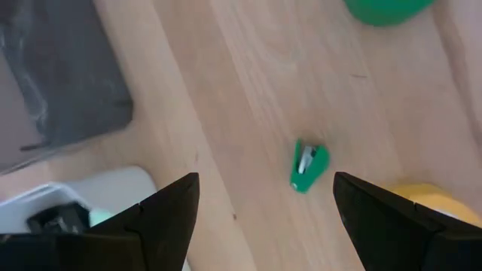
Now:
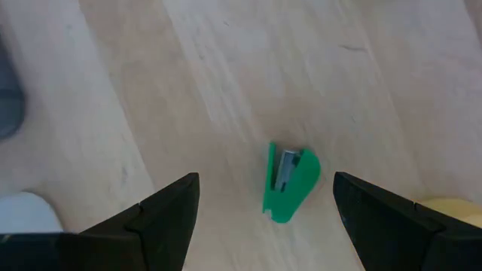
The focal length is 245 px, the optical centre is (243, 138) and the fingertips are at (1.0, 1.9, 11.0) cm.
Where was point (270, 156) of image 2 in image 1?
[296, 149]
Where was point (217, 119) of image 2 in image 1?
[259, 119]
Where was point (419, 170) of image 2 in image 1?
[402, 163]
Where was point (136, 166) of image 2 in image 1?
[205, 151]
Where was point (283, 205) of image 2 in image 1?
[303, 182]
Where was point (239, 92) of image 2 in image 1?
[276, 103]
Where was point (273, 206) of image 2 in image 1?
[297, 182]
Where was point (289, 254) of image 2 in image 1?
[307, 216]
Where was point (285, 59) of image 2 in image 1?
[310, 82]
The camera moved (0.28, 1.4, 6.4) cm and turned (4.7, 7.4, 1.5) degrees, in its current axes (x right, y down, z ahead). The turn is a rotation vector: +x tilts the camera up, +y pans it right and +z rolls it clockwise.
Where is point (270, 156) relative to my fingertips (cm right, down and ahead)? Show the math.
Same point in image 1: (296, 149)
Lens distortion: small
Without the rotation = (296, 149) rotated by (-4.7, -7.4, -1.5) degrees = (264, 168)
Shift in y = 168 − 156 = 12 px
Pixels from centre = 168 − 138 = 30 px
Depth = (focal length × move down − pixels from centre × move ahead) / shift = (245 × 1.4 − 30 × 6.4) / 12 = (343 − 192) / 12 = 151 / 12 = 12.6 cm
Right of the camera = (x − centre x) × depth / focal length = (270 − 243) × 12.6 / 245 = 1.4 cm
Down from the camera = (y − centre y) × depth / focal length = (156 − 138) × 12.6 / 245 = 0.9 cm
From the fingertips = (right, down, depth) − fingertips = (1.4, 0.9, 12.6) − (1.0, 1.9, 11.0) = (0.4, -1.0, 1.6) cm
Between the fingers? no
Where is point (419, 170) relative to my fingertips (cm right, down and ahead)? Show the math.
Same point in image 1: (402, 163)
Lens distortion: small
Without the rotation = (402, 163) rotated by (-4.7, -7.4, -1.5) degrees = (362, 177)
Shift in x = 362 − 419 = -57 px
Pixels from centre = 362 − 243 = 119 px
Depth = (focal length × move right − pixels from centre × move ahead) / shift = (245 × 0.28 − 119 × 6.4) / (-57) = (68.6 − 761.6) / (-57) = -693 / (-57) = 12.2 cm
Right of the camera = (x − centre x) × depth / focal length = (419 − 243) × 12.2 / 245 = 8.8 cm
Down from the camera = (y − centre y) × depth / focal length = (170 − 138) × 12.2 / 245 = 1.6 cm
From the fingertips = (right, down, depth) − fingertips = (8.8, 1.6, 12.2) − (1.0, 1.9, 11.0) = (7.8, -0.3, 1.2) cm
Between the fingers? no
